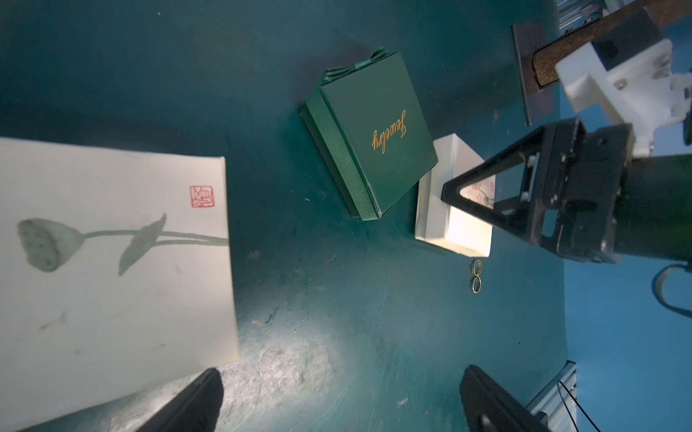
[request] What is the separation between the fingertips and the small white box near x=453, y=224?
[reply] 15 cm
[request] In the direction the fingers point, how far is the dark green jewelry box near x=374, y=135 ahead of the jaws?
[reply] 11 cm
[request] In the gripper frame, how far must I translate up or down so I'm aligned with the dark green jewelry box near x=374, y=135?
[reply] Up 7 cm
